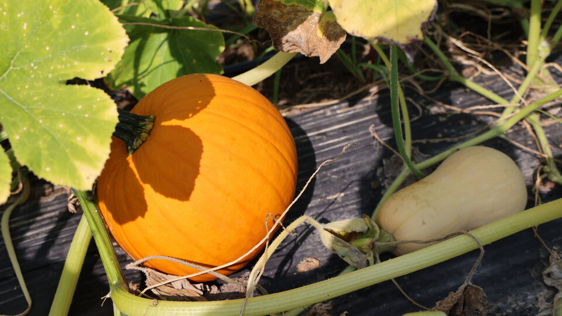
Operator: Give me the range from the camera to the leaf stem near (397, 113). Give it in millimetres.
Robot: Its depth is about 652 millimetres.
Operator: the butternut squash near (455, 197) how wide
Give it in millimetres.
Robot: Just about 82 millimetres.
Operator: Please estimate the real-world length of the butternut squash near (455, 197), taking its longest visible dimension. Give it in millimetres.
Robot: 176 millimetres or so.
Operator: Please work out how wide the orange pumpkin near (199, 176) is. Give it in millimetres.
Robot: Probably around 223 millimetres.
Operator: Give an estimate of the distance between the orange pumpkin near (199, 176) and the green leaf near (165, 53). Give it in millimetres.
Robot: Roughly 285 millimetres in a straight line.
